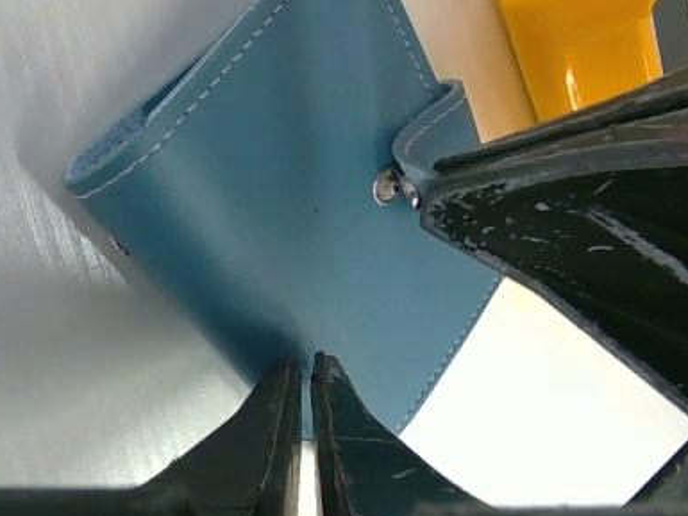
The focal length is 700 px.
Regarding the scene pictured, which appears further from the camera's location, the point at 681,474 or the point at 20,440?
the point at 681,474

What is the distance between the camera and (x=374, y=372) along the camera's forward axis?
0.168 meters

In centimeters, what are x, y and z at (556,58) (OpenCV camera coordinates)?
(4.8, -4.5, 16.2)

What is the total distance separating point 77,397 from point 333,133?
0.241 feet

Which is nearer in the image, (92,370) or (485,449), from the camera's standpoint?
(92,370)

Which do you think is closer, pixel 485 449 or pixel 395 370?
pixel 395 370

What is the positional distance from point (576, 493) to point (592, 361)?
0.216 feet

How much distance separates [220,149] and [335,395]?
4.9 cm

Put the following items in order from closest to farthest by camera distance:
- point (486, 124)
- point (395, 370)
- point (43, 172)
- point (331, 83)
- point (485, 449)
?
point (43, 172), point (331, 83), point (395, 370), point (486, 124), point (485, 449)

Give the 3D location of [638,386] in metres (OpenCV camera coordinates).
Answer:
(0.135, 0.059, 0.326)

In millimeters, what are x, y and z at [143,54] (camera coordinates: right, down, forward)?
(-37, -37, 127)

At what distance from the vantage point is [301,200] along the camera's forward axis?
0.142 meters

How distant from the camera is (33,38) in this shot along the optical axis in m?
0.113

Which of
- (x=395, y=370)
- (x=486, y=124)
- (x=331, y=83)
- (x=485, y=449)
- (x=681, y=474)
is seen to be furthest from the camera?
(x=681, y=474)

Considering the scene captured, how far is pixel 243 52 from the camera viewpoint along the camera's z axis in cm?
12.7

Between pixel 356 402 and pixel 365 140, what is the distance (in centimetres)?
6.1

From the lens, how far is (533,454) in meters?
0.270

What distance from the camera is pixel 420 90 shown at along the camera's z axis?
6.25 inches

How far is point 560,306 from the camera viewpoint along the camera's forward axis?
13.8 centimetres

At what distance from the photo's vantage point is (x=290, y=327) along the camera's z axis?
0.148 m

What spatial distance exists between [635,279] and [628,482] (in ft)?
0.851

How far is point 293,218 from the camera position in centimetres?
14.2
